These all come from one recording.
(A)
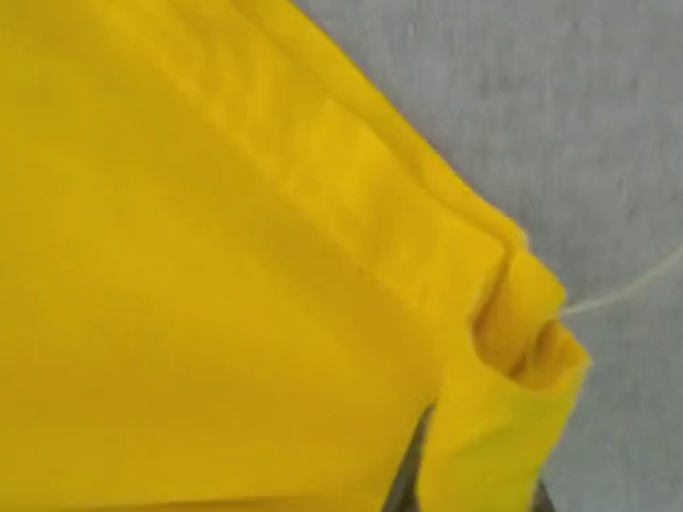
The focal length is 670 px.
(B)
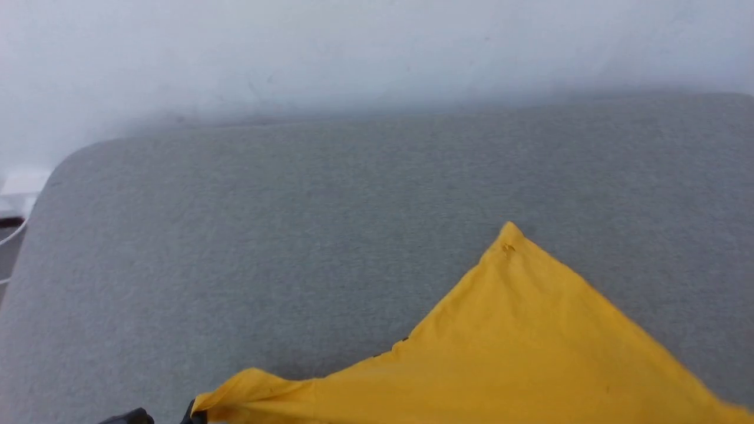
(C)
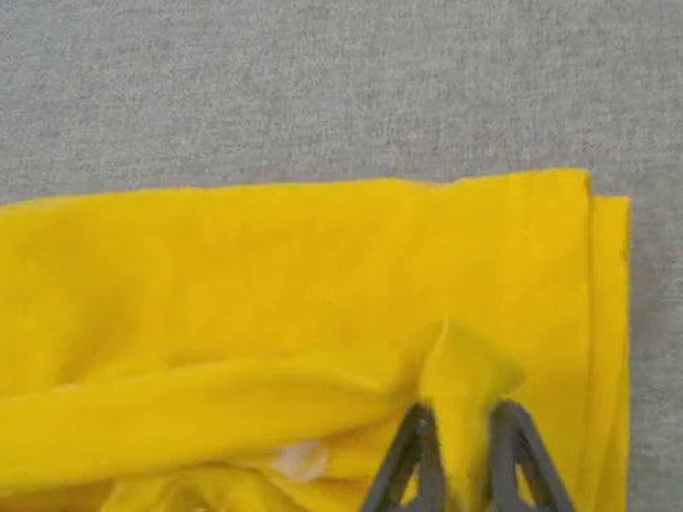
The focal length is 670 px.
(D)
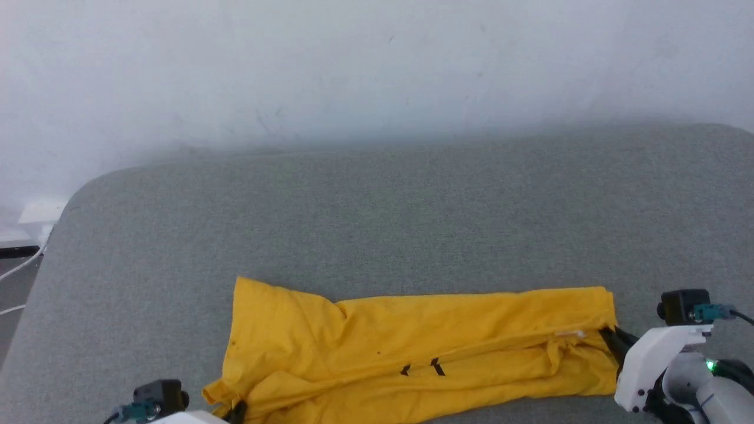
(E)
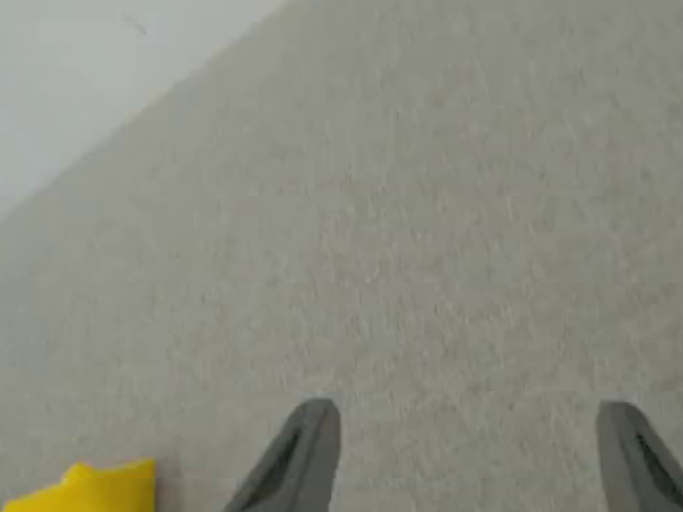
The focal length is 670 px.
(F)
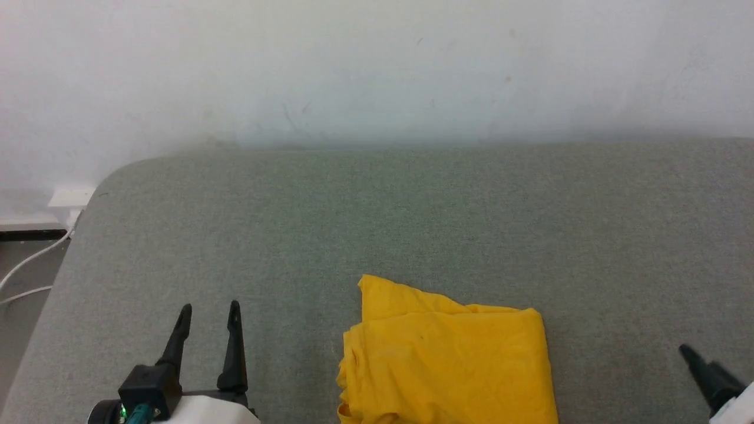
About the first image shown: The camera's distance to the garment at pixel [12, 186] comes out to 14 cm.
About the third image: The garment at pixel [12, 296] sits 15 cm from the camera.
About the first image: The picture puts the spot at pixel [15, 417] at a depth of 14 cm.
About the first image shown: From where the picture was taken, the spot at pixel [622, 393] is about 12 cm away.
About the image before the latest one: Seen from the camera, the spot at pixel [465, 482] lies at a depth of 17 cm.
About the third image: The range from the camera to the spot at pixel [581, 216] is 12 cm.
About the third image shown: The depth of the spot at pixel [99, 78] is 22 cm.
